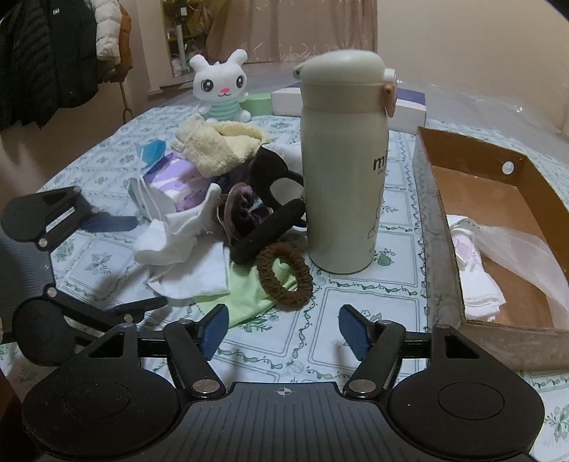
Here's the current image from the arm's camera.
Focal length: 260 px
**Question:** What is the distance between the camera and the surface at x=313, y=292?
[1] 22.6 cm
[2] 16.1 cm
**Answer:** 1

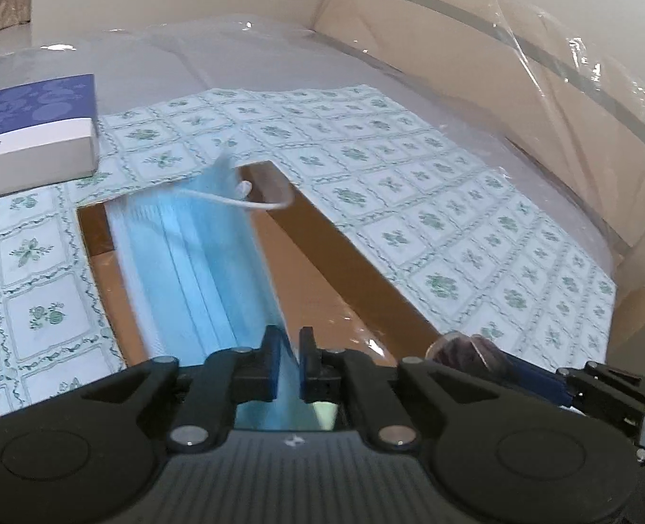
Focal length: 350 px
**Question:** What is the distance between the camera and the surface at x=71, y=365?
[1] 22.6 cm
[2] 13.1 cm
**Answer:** 1

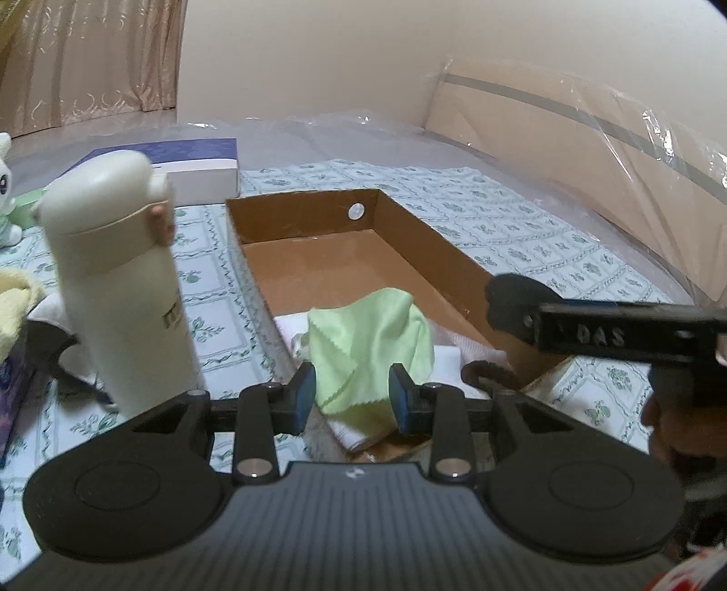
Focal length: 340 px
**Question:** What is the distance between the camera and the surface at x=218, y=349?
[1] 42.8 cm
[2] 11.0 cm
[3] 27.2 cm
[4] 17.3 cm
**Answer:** 3

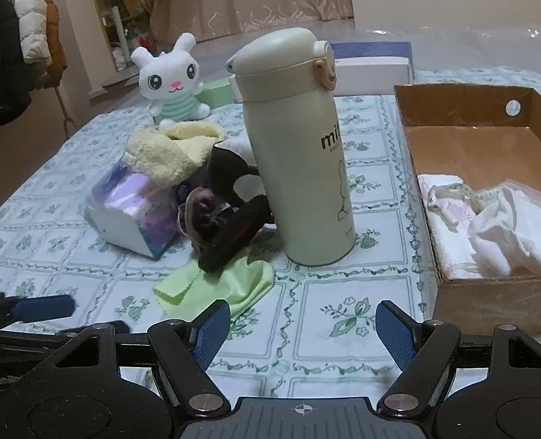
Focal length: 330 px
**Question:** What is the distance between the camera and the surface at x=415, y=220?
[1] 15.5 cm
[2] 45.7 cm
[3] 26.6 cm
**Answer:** 3

